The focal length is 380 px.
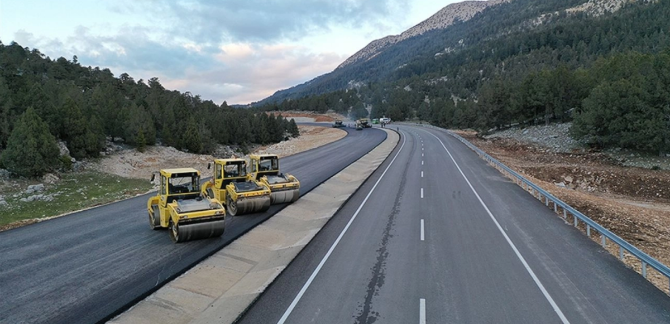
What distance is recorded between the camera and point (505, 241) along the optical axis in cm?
1361

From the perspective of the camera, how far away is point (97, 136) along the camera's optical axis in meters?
39.9

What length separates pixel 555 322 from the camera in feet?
27.0

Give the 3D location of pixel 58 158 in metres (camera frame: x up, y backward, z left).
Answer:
(0.26, -29.98, 21.79)

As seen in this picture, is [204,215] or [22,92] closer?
[204,215]

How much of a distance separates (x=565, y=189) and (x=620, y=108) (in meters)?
24.7

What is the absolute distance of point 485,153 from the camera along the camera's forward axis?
38188 mm

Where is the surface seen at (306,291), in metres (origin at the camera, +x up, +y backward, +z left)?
(-3.40, -9.99, 0.74)

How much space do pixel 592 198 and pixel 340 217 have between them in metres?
15.7

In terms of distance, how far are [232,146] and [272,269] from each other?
6039 cm

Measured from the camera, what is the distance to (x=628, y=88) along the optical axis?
136 feet

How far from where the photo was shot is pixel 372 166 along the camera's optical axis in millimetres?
33844

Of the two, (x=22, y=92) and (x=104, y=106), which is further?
(x=104, y=106)

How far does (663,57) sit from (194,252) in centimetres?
5416

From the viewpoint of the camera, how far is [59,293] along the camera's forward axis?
9812 millimetres

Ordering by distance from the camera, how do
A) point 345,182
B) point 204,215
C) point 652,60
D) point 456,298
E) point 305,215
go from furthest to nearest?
point 652,60 → point 345,182 → point 305,215 → point 204,215 → point 456,298

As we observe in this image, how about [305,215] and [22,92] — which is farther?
[22,92]

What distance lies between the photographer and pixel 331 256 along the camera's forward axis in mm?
12492

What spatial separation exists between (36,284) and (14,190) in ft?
61.3

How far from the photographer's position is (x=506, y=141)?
194 ft

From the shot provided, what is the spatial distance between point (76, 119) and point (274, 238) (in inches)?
1312

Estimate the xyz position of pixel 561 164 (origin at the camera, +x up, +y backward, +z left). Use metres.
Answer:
(-0.23, -38.78, -23.07)

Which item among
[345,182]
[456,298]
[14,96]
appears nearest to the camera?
[456,298]
